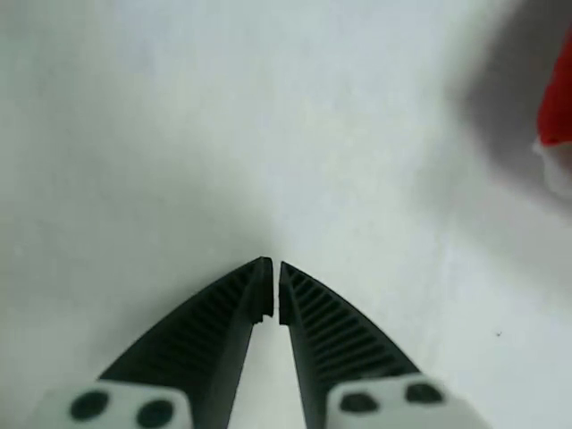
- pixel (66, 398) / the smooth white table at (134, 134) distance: 8.8cm
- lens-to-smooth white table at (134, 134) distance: 13.6cm
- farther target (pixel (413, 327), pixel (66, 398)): Pixel (413, 327)
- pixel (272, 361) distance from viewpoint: 15.2cm
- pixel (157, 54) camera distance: 13.5cm
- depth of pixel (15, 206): 13.3cm
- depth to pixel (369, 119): 15.0cm
